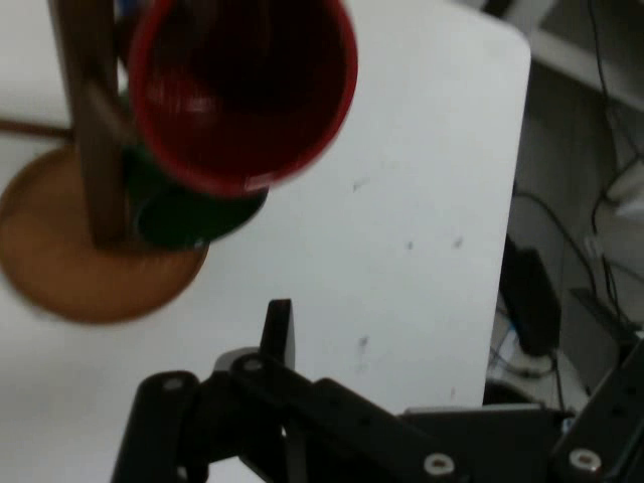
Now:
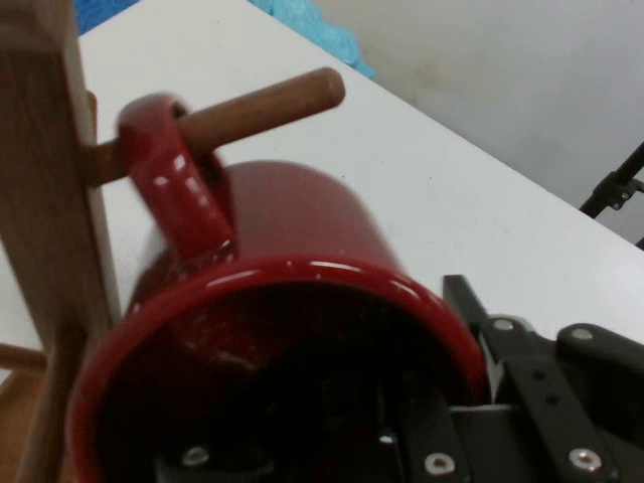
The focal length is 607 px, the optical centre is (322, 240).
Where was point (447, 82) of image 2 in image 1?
out of view
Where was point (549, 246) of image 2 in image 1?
[395, 27]
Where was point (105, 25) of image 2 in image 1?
out of view
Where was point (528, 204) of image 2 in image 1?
out of view
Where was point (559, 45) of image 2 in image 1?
out of view
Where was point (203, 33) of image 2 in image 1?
out of view
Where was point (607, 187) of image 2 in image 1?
out of view
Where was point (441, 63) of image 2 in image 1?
out of view
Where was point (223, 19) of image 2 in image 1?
out of view
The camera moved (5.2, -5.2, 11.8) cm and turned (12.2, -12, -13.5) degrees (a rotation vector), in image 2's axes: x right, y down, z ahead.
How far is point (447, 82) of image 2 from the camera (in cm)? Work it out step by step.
In image 1: out of view, so can't triangulate
Depth by eye ~ 91.8 cm
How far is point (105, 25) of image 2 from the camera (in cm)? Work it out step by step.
In image 1: out of view, so can't triangulate
Depth by eye ~ 54.7 cm
